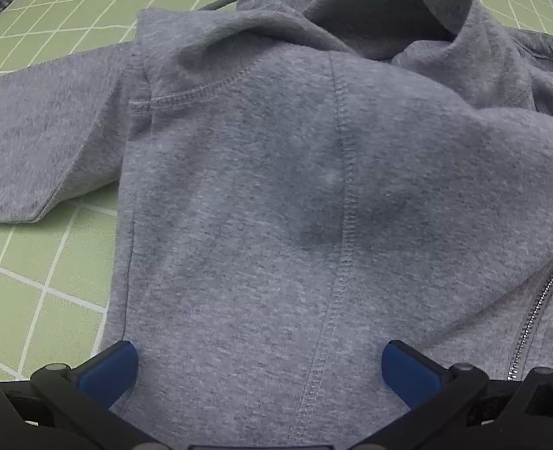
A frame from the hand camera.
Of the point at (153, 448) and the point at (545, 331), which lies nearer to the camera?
The point at (153, 448).

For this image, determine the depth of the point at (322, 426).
About 5.0 in.

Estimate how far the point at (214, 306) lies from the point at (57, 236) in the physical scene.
Approximately 3.7 in.

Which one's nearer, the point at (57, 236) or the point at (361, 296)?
Closer: the point at (361, 296)

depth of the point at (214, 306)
The camera is 5.8 in from the point at (214, 306).

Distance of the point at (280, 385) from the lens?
The depth is 5.2 in.

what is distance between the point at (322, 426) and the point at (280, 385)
Roughly 0.9 in.

